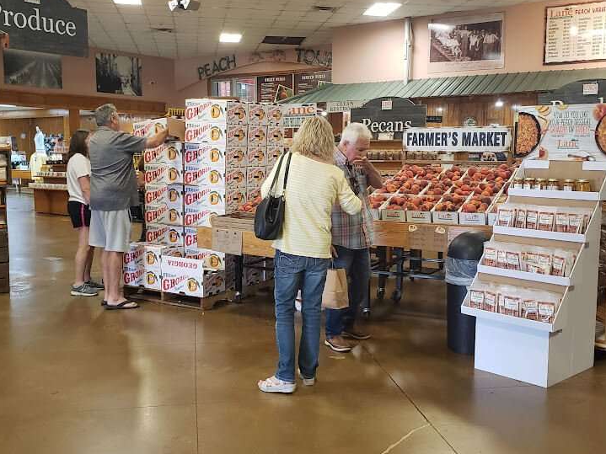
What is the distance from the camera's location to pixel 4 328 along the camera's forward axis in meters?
5.06

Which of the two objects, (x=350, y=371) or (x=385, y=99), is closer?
(x=350, y=371)

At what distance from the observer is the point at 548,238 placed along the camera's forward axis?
405cm

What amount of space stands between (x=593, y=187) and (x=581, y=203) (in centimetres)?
19

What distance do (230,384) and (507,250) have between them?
196 cm

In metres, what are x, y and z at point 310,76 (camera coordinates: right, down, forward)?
(0.20, -3.93, 16.51)

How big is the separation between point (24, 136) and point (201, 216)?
2151cm

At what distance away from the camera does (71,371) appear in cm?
407

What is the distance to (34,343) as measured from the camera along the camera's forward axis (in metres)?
4.69

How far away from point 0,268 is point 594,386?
5414mm

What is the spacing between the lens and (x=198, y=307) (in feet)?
18.8

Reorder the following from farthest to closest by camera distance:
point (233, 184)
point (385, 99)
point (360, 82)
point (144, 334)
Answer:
point (360, 82) → point (385, 99) → point (233, 184) → point (144, 334)

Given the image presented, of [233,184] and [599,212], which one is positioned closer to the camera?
[599,212]

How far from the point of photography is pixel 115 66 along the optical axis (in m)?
18.0

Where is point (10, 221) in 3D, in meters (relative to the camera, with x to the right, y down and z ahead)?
(-5.86, -0.10, 12.67)

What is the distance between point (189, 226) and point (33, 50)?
80.0 inches

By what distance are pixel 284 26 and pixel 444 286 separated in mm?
9054

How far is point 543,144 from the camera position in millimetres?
4974

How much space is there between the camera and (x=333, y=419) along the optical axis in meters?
3.37

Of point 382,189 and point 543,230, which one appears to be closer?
point 543,230

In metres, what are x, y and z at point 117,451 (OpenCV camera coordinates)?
(-0.88, 1.06, 2.99)

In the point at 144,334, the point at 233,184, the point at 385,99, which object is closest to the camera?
the point at 144,334

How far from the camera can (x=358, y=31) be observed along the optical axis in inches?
554
